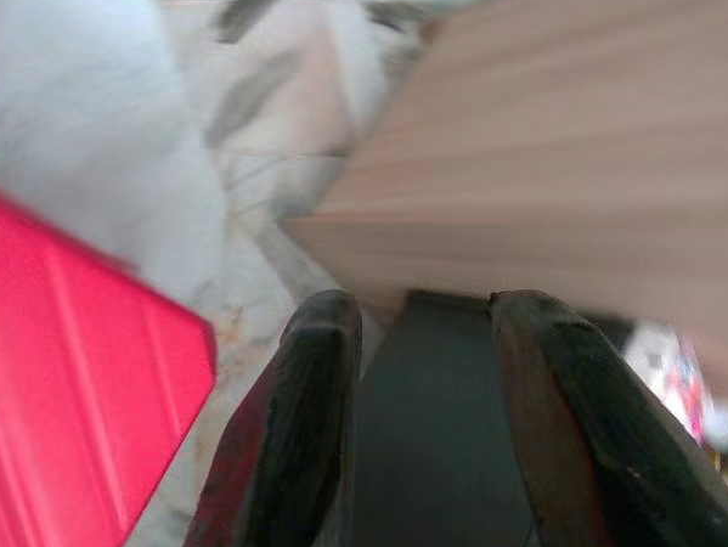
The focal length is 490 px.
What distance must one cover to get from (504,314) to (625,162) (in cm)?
46.9

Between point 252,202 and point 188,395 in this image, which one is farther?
point 252,202

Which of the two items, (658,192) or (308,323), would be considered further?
(658,192)

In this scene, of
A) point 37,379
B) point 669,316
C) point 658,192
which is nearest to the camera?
point 37,379

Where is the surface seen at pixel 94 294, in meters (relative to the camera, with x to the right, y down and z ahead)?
(-0.173, 0.014, 0.307)

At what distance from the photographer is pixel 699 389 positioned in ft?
1.726

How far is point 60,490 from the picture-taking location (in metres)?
0.306

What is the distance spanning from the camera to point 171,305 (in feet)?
1.143

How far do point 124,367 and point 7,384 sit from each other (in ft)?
0.213

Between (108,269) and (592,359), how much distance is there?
32.0cm

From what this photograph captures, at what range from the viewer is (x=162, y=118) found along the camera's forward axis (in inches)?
29.51

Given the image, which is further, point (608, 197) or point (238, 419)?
point (608, 197)

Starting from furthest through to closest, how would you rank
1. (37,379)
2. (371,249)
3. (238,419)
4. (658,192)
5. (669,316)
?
(371,249)
(669,316)
(658,192)
(37,379)
(238,419)

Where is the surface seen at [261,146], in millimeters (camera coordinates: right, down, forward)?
(-183, -227, 862)

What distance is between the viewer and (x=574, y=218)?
48.2cm

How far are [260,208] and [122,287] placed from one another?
1.859 ft

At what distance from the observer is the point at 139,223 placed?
29.27 inches

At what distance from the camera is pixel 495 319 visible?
97mm

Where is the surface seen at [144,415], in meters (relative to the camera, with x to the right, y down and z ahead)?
(-0.154, 0.099, 0.336)

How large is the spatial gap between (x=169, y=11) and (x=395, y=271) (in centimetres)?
54.0

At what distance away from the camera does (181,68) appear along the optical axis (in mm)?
760

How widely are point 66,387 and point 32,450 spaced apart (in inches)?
1.61

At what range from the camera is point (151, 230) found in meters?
0.755
